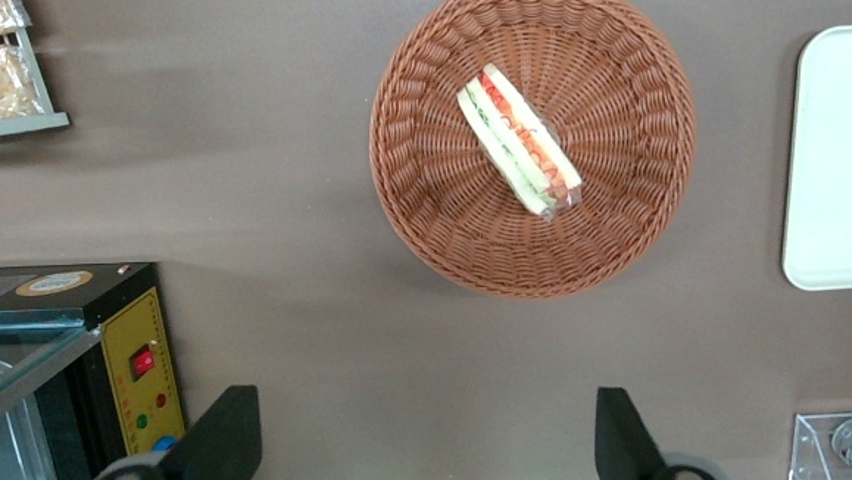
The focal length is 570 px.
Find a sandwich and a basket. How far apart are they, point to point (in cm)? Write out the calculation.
Sandwich: pixel (520, 140), depth: about 47.8 cm
Basket: pixel (442, 220), depth: about 57.1 cm
Offset in the image plane: about 9.8 cm
Depth offset = 57.1 - 47.8 = 9.3 cm
Straight-line distance = sqrt(offset in the image plane^2 + depth offset^2) = sqrt(9.8^2 + 9.3^2) = 13.5 cm
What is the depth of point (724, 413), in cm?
64.7
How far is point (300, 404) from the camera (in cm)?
64.6
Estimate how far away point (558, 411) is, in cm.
64.8
